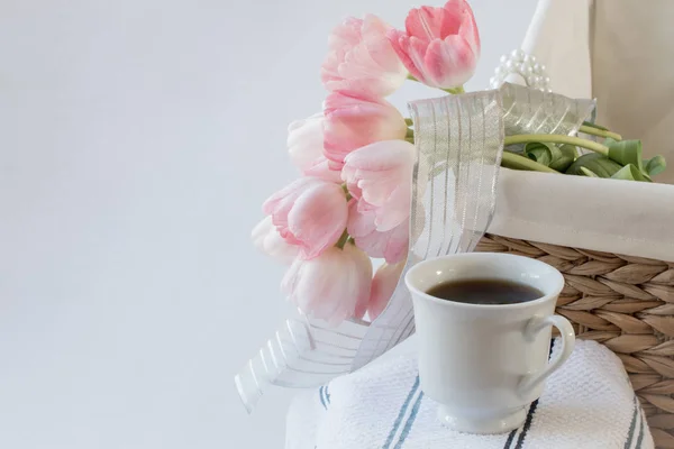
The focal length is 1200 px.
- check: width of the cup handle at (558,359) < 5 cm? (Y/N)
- Y
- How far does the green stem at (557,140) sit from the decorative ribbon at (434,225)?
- The Euclidean distance from the decorative ribbon at (434,225) to the green stem at (557,140) measures 10.1 cm.
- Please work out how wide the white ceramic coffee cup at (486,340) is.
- In reality, the white ceramic coffee cup at (486,340) is 8.7 cm wide.
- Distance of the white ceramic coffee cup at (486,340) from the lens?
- The white ceramic coffee cup at (486,340) is at a depth of 64.6 cm.
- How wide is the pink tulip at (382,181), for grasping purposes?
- A gripper closing on the pink tulip at (382,181) needs an opening of about 3.9 cm.
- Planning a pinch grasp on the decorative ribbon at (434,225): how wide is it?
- The breadth of the decorative ribbon at (434,225) is about 3.9 cm.
